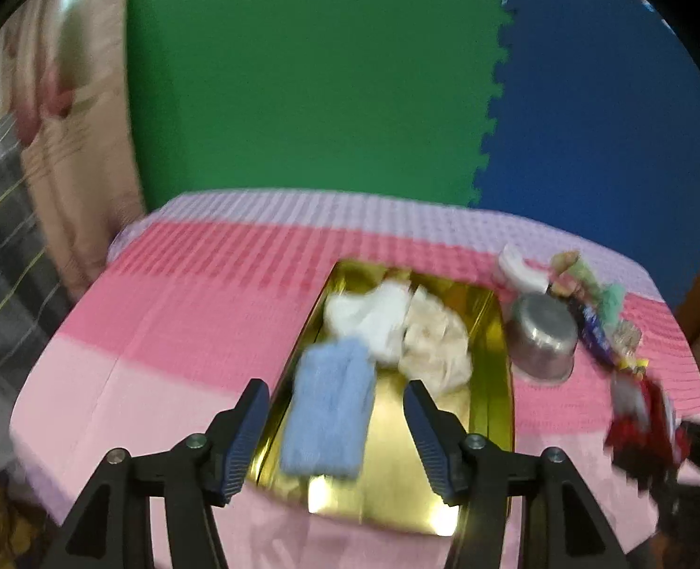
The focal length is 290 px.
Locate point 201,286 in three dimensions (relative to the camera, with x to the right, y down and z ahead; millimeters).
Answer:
(-191, 1, 340)

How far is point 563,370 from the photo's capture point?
0.806 feet

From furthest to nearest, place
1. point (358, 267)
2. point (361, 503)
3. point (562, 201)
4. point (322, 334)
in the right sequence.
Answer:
point (562, 201) → point (358, 267) → point (322, 334) → point (361, 503)

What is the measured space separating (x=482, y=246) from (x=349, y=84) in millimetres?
357

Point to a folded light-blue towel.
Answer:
[328, 414]

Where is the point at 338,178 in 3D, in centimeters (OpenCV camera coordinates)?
(-2.1, -20.6, 53.4)

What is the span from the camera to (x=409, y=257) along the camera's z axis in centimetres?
40.5

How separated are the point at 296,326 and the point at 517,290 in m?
0.277

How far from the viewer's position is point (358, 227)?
1.503 feet

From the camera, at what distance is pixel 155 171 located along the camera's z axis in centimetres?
54.5

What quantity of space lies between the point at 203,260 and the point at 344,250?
0.673 feet

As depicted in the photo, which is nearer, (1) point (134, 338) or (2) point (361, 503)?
(2) point (361, 503)

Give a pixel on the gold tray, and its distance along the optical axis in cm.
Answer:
(490, 405), 21.7 cm

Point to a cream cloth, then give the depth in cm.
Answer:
[436, 349], 23.9 cm

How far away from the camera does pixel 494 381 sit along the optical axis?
0.738 ft

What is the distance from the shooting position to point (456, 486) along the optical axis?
5.9 cm

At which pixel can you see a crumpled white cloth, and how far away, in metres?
[368,318], 0.267 metres

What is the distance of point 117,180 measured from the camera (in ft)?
1.462

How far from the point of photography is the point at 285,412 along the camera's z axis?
0.203 metres

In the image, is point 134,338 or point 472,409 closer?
point 472,409

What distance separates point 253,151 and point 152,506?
0.581m
